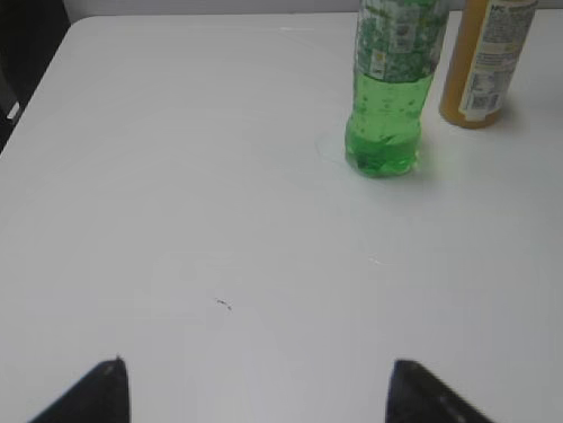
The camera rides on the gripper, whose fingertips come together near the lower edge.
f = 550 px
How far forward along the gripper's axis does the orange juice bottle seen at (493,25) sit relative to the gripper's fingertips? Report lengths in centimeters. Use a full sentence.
The orange juice bottle seen at (493,25) lies ahead of the gripper tips, along the gripper axis, by 35.9 cm.

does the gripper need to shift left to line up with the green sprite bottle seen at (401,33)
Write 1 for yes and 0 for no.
0

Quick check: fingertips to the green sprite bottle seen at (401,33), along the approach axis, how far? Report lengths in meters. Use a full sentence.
Moving straight along its axis, the tool tip reaches the level of the green sprite bottle seen at (401,33) after 0.291 m.

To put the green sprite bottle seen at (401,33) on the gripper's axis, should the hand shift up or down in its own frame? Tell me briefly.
You'd move up.

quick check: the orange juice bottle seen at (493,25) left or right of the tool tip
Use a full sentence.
The lateral correction needed for the orange juice bottle seen at (493,25) is to the right.

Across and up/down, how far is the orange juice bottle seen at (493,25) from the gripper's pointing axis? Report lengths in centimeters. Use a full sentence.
It's 18.5 cm to the right and 8.7 cm up in the gripper's frame.

